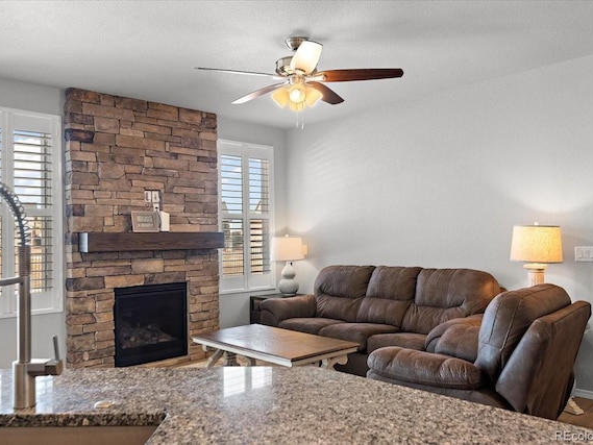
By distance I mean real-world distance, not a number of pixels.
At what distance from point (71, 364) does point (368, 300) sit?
2.71 m

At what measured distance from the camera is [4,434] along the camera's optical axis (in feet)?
3.46

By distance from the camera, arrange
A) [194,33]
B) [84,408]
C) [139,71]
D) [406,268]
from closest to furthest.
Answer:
[84,408]
[194,33]
[139,71]
[406,268]

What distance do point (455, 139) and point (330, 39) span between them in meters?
1.81

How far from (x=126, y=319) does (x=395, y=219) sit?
2.78 m

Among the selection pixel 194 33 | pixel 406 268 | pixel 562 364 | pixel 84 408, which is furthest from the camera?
pixel 406 268

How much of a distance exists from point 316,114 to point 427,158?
4.38 feet

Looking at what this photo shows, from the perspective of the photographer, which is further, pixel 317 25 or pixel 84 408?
pixel 317 25

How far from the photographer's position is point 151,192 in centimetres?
508

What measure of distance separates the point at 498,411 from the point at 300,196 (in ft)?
17.2

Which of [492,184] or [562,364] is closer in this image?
[562,364]

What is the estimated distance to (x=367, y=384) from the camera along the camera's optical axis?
4.11 feet

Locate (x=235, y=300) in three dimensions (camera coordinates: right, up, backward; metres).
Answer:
(-0.69, -0.88, -5.87)

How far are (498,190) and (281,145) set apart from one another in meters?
2.82

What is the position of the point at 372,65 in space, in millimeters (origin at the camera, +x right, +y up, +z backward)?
(593, 1228, -4098)

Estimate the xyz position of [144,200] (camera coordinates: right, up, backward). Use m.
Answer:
(-1.47, 0.21, -5.03)

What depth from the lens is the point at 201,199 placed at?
18.2ft

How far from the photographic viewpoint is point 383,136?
17.6 feet

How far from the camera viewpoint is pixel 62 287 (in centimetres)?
458

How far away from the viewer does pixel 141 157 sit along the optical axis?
502cm

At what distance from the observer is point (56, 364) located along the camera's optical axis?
3.65 feet

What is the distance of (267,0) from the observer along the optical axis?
2.96 m

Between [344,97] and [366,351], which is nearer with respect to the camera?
[366,351]
